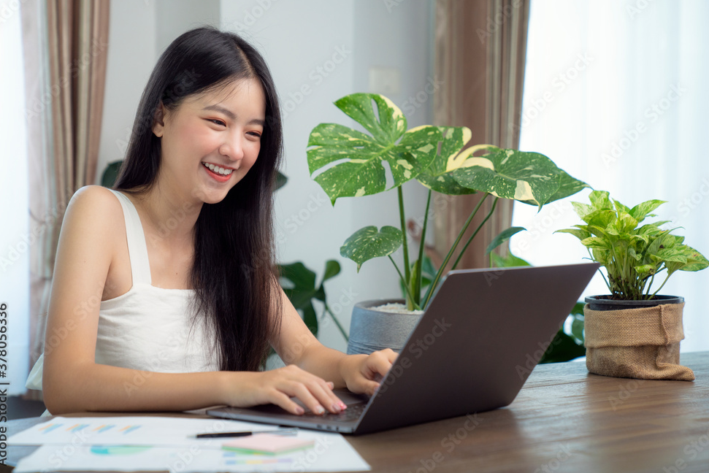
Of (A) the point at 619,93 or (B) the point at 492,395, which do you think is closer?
(B) the point at 492,395

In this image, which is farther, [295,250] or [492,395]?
[295,250]

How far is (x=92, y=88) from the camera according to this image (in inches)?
92.3

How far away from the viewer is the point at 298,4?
8.71 feet

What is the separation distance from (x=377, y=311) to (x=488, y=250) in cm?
29

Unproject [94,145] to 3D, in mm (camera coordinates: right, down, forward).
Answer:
(-970, -339, 2385)

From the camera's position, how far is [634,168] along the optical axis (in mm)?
2478

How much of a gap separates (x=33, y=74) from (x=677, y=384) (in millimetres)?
2164

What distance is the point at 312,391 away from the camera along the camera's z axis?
833 mm

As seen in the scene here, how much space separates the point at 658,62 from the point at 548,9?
55 cm

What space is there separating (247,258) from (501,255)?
1.75 meters

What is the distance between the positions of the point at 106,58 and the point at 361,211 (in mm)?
1236

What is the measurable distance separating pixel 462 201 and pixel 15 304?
1891mm

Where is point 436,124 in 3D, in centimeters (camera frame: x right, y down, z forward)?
(38, -53, 301)

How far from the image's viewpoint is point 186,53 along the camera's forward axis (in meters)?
1.22

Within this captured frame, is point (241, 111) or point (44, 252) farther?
point (44, 252)

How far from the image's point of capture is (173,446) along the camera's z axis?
671mm

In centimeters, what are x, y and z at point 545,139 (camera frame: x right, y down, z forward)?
(82, -41, 275)

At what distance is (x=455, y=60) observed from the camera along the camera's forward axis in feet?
9.63

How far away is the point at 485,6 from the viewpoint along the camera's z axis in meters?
2.84

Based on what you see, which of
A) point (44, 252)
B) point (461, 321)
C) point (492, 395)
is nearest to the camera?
point (461, 321)

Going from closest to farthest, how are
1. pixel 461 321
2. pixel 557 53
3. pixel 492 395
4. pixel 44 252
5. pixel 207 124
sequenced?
pixel 461 321 < pixel 492 395 < pixel 207 124 < pixel 44 252 < pixel 557 53

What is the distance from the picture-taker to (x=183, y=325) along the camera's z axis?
122cm
